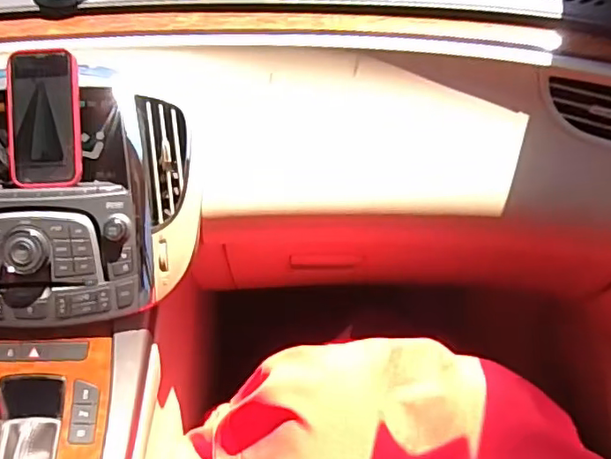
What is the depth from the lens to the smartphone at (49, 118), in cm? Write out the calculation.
Edges: (40, 50), (46, 187)
Actual size parallel to the image plane ≈ 15.4 cm
Size in the image = √((46 − 40)² + (187 − 50)²) = 137 px
Focal length ≈ 590 px
Depth = focal length × actual size ÷ size in the image = 590 × 15.4 ÷ 137 = 66.3 cm
